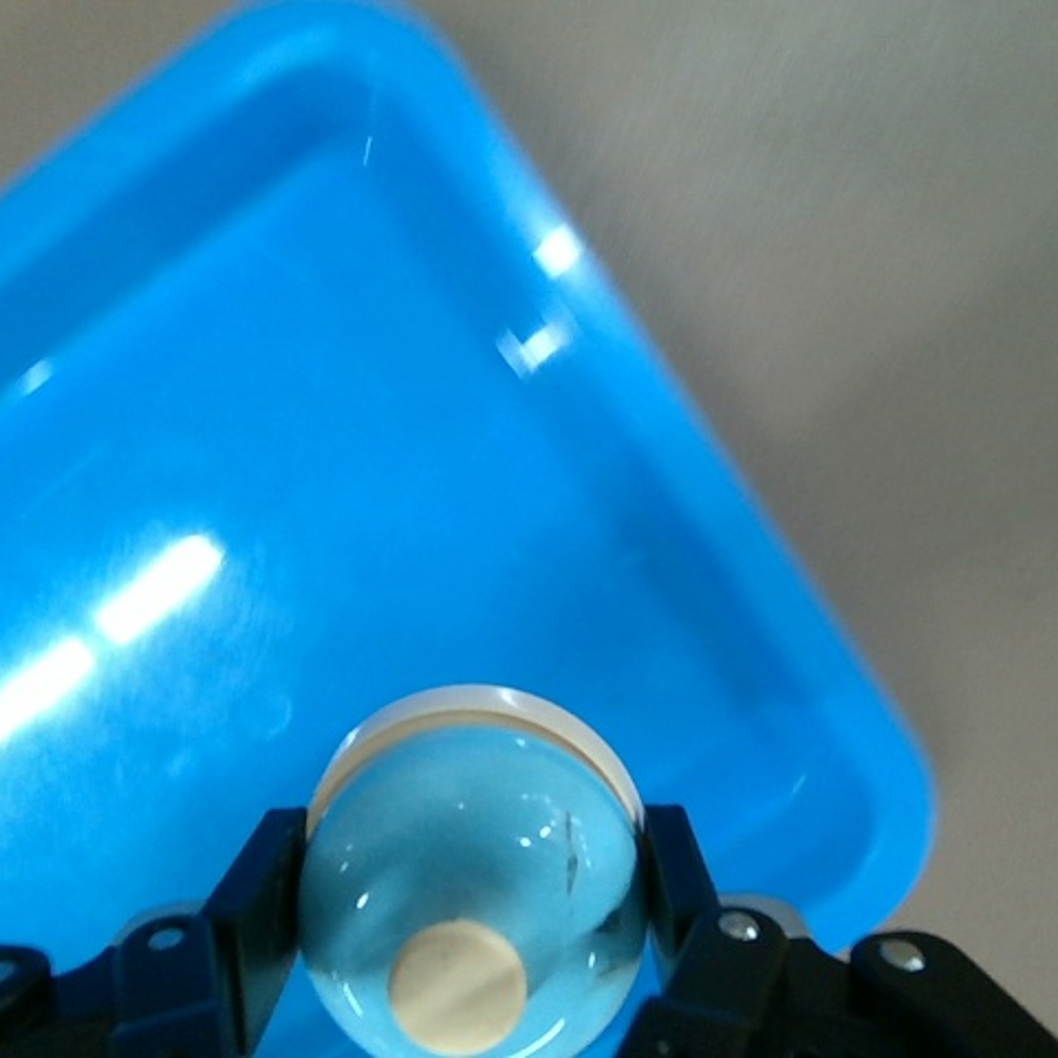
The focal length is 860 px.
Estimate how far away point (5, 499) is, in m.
0.228
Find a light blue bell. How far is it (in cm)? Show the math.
Pixel: (483, 847)
Endpoints: (303, 871), (642, 871)
Apparent size = 642 - 303 = 339 px
Real size ~ 5.5 cm
Distance = focal length * real size / apparent size = 860 * 5.5 / 339 = 14.0 cm
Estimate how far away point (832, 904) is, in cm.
21.6
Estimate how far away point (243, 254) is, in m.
0.220
